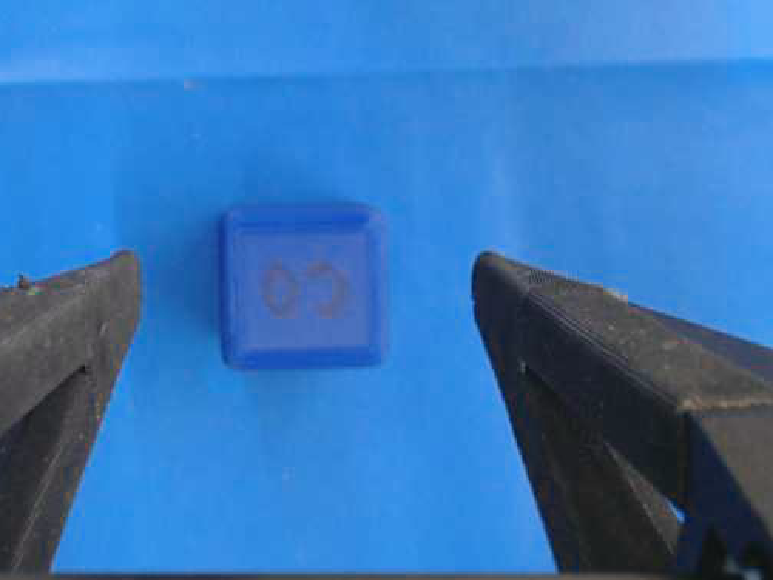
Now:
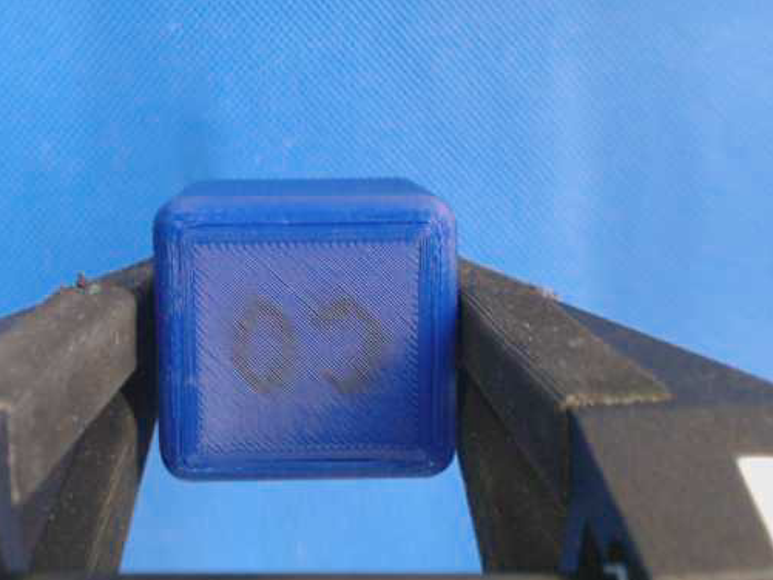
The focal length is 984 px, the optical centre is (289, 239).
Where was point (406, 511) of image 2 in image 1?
[383, 512]
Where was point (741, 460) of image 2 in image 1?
moved
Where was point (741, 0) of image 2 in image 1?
[637, 108]
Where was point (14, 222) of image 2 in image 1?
hidden
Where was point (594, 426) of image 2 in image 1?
on the gripper
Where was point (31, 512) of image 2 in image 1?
on the gripper
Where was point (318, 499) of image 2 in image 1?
[313, 502]
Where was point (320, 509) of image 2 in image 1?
[314, 511]
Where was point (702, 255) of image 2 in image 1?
hidden
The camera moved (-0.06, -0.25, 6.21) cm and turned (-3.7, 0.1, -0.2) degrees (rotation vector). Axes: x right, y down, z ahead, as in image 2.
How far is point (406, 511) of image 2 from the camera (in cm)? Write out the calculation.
Same point in image 1: (383, 512)
Lens distortion: small
Corrected for the turn = (383, 512) rotated by (3.7, -0.1, 0.2) degrees = (379, 445)
Shift in y = 445 - 511 = -66 px
Pixels from centre = 445 - 239 = 206 px
Depth = (focal length * move down - pixels from centre * move ahead) / shift = (984 * (-0.25) - 206 * 6.21) / (-66) = (-246 - 1279.26) / (-66) = -1525.26 / (-66) = 23.1 cm
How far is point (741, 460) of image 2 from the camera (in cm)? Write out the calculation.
Same point in image 1: it moved, so can't triangulate
Depth ≈ 8.8 cm
